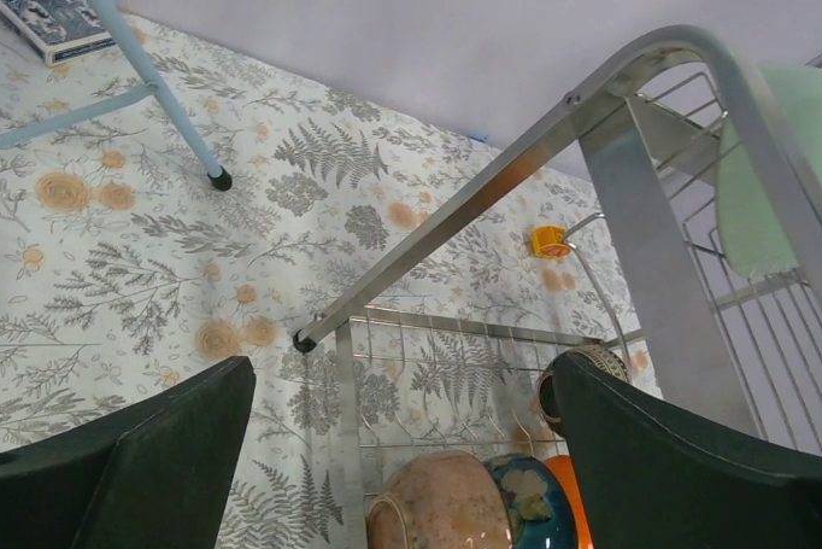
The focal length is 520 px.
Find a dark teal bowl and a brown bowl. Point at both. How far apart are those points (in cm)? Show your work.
Dark teal bowl: at (544, 531), depth ~ 38.8 cm
Brown bowl: at (438, 512), depth ~ 34.8 cm
Offset across the image ~ 8.8 cm
Depth offset = 38.8 - 34.8 = 4.0 cm
Distance = sqrt(offset across the image**2 + depth offset**2) = sqrt(8.8**2 + 4.0**2) = 9.7 cm
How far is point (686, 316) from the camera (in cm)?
20.2
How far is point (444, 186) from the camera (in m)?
0.726
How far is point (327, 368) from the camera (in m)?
0.511
